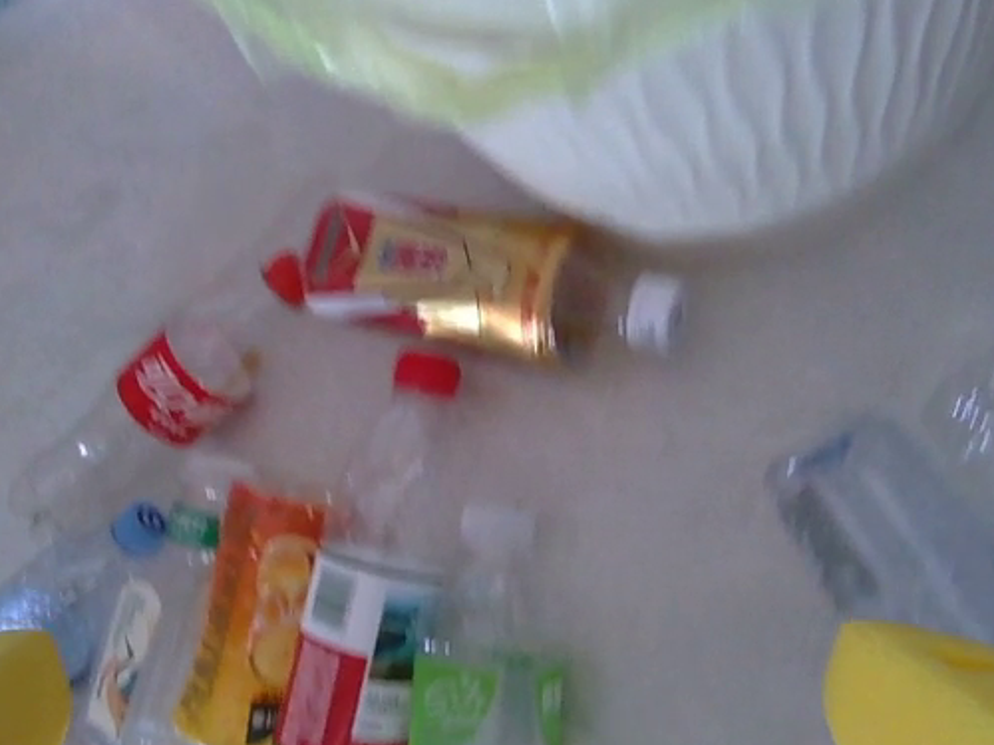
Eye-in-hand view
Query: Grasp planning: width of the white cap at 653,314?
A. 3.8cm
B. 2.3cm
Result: B. 2.3cm
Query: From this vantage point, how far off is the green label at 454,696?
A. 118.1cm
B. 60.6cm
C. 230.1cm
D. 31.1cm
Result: D. 31.1cm
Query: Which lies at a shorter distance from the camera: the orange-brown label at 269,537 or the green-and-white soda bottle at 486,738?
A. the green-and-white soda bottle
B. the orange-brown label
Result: A. the green-and-white soda bottle
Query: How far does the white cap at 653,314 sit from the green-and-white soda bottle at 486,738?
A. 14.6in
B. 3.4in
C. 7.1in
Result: C. 7.1in
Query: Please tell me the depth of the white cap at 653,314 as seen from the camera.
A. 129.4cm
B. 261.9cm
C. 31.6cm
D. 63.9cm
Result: C. 31.6cm
